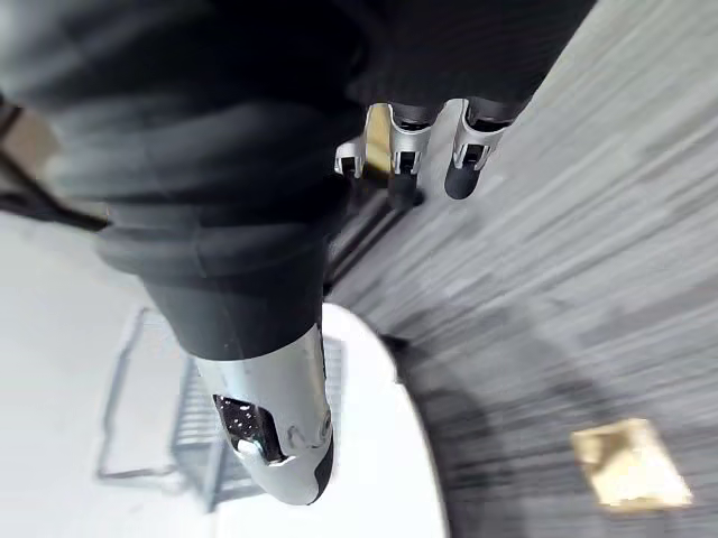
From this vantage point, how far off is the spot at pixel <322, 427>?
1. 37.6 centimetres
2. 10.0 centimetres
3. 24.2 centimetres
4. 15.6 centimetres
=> 2
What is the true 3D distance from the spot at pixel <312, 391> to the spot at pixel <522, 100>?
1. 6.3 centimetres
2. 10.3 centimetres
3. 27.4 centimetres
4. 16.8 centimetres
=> 2
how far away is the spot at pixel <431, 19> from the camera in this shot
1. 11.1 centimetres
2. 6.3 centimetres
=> 2
